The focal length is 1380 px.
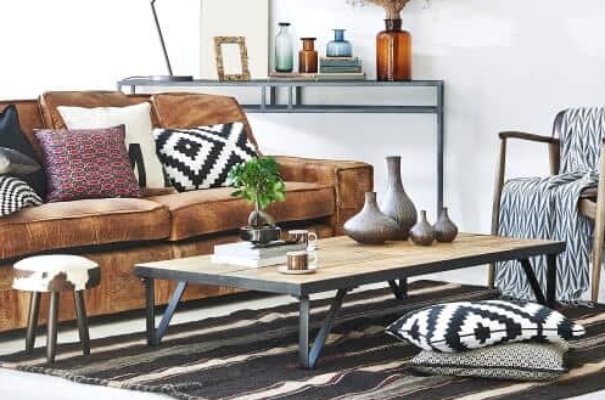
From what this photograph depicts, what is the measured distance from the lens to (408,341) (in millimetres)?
4308

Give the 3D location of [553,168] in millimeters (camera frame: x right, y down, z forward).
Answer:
(1143, -145, 6313)

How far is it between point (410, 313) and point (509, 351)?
62cm

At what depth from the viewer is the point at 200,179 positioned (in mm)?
5903

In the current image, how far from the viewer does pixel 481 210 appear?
7.07 m

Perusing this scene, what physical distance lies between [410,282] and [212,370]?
79.0 inches

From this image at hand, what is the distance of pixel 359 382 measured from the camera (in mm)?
4054

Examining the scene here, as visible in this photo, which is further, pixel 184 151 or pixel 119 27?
pixel 119 27

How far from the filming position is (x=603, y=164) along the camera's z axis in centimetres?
555

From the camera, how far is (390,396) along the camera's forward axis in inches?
152

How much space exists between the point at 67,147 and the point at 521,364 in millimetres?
2147

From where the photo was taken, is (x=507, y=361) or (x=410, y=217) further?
(x=410, y=217)

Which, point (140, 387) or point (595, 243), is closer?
point (140, 387)

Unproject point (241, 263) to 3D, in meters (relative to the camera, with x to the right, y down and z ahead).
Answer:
(-0.20, 0.21, 4.49)

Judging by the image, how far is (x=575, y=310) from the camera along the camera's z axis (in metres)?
5.36

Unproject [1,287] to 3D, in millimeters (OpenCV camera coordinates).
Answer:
(-1021, 298, 4682)

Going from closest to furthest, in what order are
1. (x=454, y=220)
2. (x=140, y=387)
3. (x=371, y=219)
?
(x=140, y=387), (x=371, y=219), (x=454, y=220)

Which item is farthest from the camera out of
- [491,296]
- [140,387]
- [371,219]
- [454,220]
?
[454,220]

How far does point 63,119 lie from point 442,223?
5.64 feet

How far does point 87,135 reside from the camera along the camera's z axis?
5515 mm

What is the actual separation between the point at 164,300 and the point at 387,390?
1522mm

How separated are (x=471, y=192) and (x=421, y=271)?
8.92 ft

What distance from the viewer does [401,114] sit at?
7156mm
